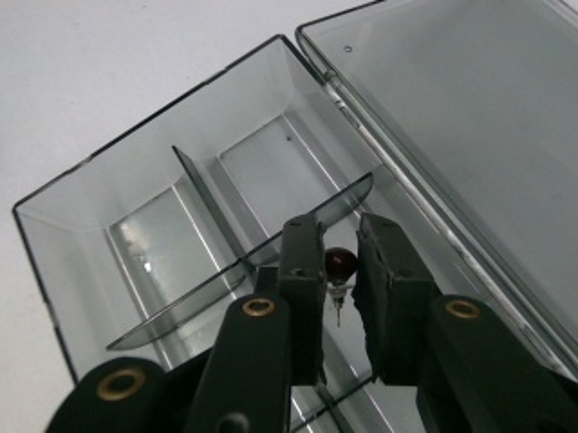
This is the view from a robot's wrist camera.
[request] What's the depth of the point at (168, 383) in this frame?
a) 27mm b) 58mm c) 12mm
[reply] b
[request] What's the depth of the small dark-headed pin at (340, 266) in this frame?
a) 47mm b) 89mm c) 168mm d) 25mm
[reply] b
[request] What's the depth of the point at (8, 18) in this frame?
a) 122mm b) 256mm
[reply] b
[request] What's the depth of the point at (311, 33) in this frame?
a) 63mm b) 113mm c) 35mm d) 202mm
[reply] d
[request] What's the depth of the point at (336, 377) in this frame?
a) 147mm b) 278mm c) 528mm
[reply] a
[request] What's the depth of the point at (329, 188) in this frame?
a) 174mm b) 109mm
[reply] a
